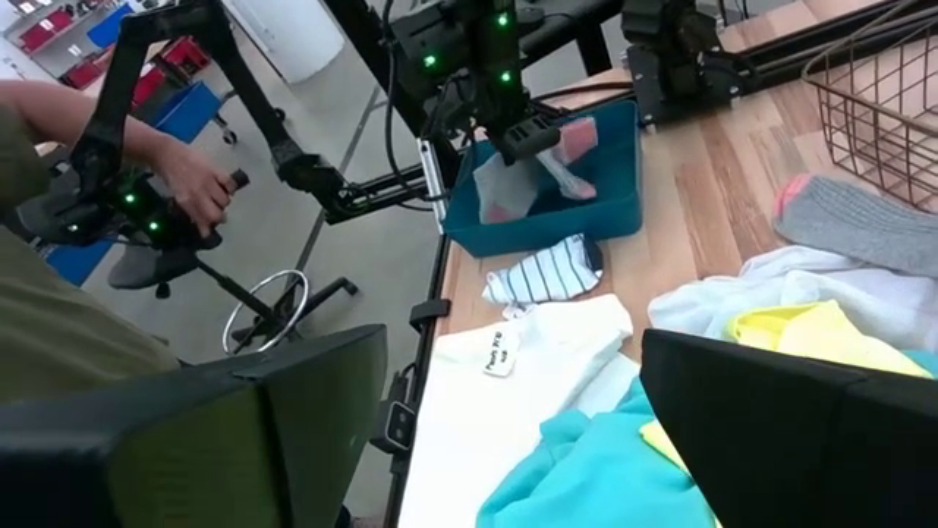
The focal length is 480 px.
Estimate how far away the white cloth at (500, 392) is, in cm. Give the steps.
Physical span: about 28.7 cm
Edge pixels: (409, 472), (613, 296)
Apparent span = sqrt((613 - 409)^2 + (472 - 296)^2) = 269 px
Distance = focal length * physical span / apparent span = 480 * 28.7 / 269 = 51.2 cm
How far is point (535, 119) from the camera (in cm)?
50.6
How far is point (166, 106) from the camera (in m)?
3.53
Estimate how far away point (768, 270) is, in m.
0.44
